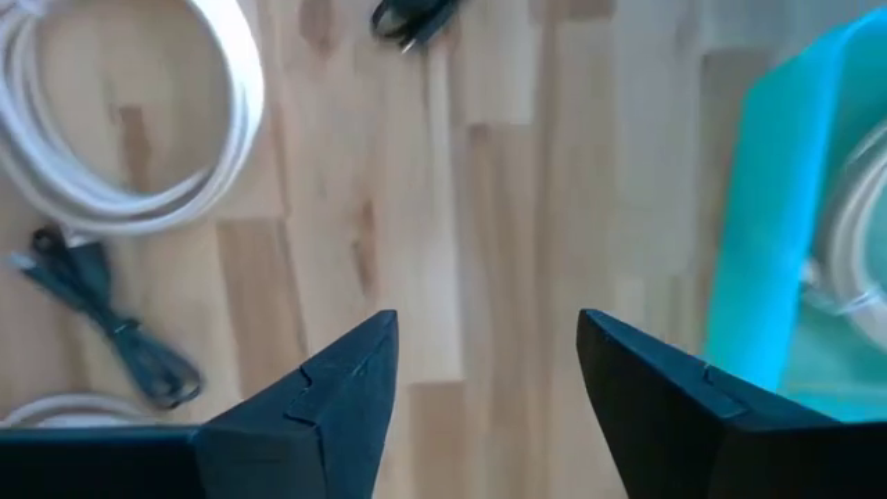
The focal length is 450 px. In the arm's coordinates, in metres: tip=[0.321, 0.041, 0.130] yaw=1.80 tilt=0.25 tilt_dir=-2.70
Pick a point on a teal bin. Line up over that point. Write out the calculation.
Teal bin: at (821, 115)
Going straight down, the gripper lands at: (485, 253)
Error right in the picture ~ 0.130 m
Error up in the picture ~ 0.065 m
Picture right, in the arm's axes = (cos(yaw), sin(yaw)) = (cos(1.80), sin(1.80)) = (-0.227, 0.974)
Picture up, in the arm's axes = (-sin(yaw), cos(yaw)) = (-0.974, -0.227)
Move = error right * picture right + error up * picture up = 0.130 * (-0.227, 0.974) + 0.065 * (-0.974, -0.227) = (-0.093, 0.112) m
Goal = tip + move = (0.321, 0.041) + (-0.093, 0.112) = (0.228, 0.153) m
Length of the move = sqrt((-0.093)**2 + 0.112**2) = 0.146 m
Lined up already (within 0.02 m)? 0.146 >= 0.02, so no
